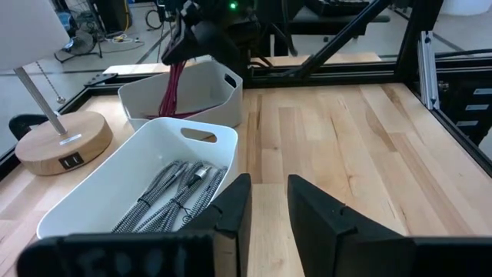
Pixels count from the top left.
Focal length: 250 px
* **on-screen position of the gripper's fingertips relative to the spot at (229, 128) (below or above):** below
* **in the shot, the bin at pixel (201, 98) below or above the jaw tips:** above
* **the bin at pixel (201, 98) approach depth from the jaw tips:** 429mm
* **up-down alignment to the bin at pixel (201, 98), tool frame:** 40mm down
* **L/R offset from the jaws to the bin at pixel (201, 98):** 110mm to the left
